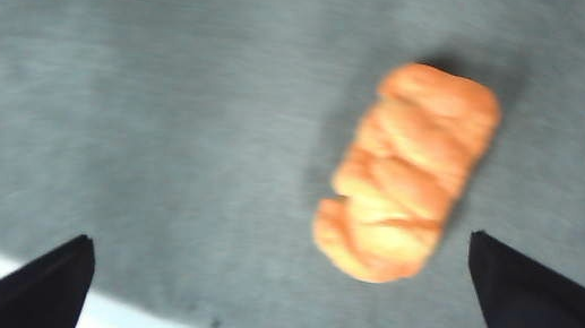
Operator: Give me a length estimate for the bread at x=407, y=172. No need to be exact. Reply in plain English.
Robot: Approximately 11 centimeters.
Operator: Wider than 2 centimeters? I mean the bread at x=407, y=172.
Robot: Yes
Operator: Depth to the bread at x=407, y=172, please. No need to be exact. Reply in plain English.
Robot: Roughly 23 centimeters from the viewpoint.
